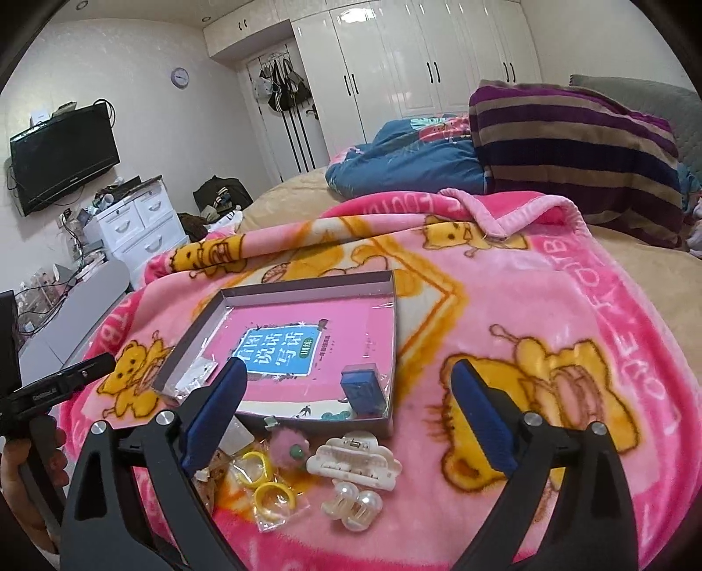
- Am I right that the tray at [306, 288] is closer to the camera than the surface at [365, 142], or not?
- Yes.
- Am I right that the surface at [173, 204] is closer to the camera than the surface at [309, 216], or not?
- No.
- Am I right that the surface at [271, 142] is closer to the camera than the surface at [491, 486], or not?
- No.
